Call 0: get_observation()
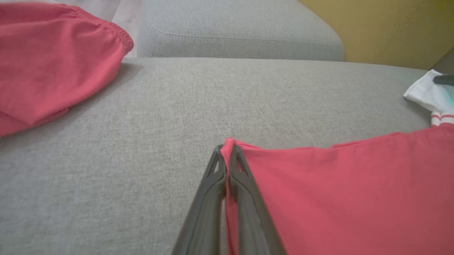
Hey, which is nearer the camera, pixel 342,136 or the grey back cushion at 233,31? Pixel 342,136
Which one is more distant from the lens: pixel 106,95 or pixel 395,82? Pixel 395,82
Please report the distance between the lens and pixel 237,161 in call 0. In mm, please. 95 mm
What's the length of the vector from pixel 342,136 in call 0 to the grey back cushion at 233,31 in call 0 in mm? 329 mm
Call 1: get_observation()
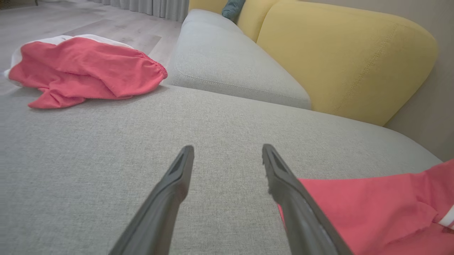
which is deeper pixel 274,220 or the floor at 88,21 The floor at 88,21
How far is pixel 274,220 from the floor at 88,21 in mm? 2662 mm
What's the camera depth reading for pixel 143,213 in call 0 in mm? 99 mm
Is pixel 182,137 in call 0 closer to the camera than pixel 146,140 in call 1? Yep
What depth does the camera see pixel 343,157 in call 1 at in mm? 304 mm
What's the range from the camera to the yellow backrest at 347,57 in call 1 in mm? 598 mm
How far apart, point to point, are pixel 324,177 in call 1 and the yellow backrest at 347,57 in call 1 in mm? 563 mm
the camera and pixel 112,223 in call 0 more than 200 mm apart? Nope
